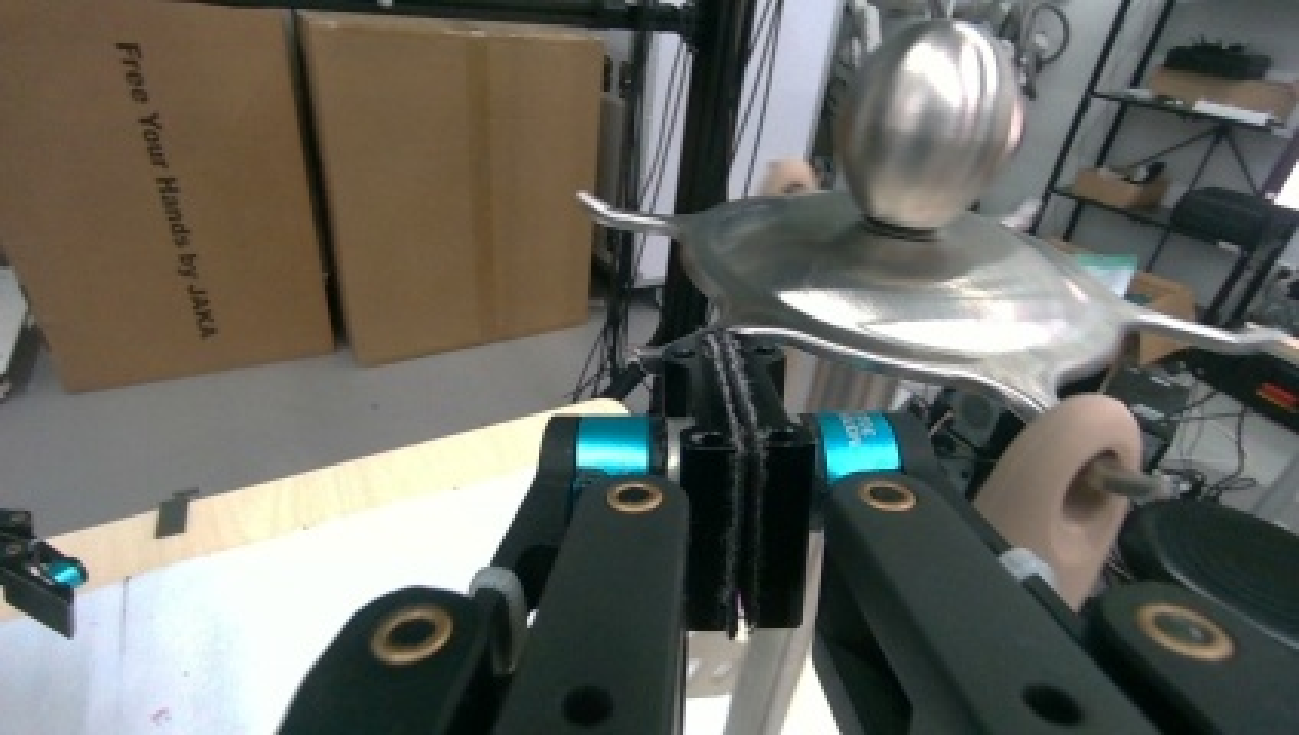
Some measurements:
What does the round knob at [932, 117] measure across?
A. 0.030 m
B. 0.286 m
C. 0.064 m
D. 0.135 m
A
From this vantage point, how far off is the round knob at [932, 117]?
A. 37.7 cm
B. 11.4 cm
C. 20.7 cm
B
